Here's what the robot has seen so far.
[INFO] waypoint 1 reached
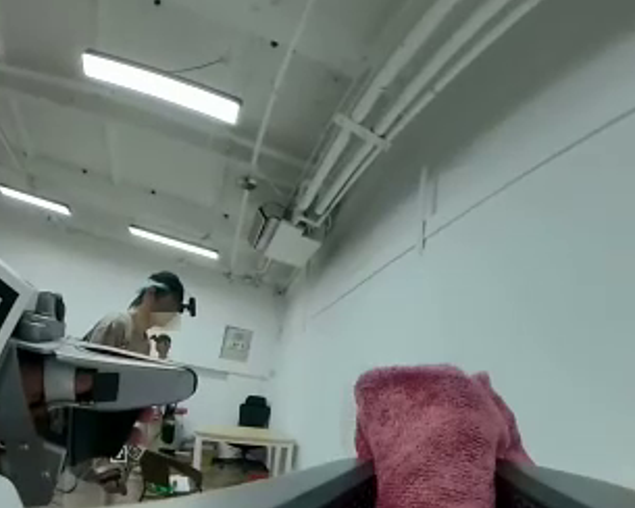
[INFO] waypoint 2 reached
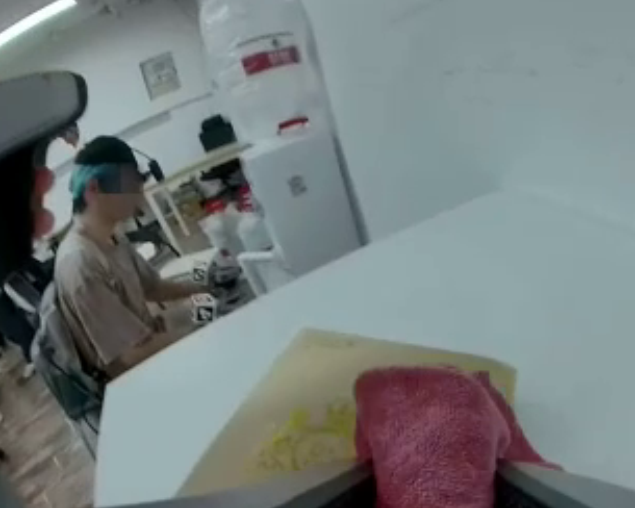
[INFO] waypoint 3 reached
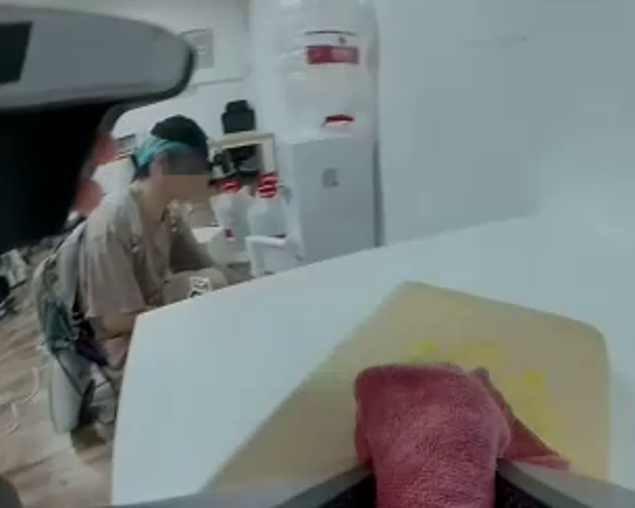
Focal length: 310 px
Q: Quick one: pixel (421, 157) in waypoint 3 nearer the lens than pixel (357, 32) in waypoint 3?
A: yes
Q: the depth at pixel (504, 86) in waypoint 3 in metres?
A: 0.48
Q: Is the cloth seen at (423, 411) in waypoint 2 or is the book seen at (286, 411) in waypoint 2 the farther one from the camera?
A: book
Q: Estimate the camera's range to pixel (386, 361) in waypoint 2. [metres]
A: 0.17
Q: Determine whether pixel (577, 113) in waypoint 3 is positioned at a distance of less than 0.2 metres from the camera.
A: no
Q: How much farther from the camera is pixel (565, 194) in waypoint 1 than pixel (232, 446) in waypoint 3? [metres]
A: 0.70
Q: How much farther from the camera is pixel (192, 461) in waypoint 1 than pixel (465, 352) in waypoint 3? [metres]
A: 3.37
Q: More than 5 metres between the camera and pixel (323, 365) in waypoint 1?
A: no
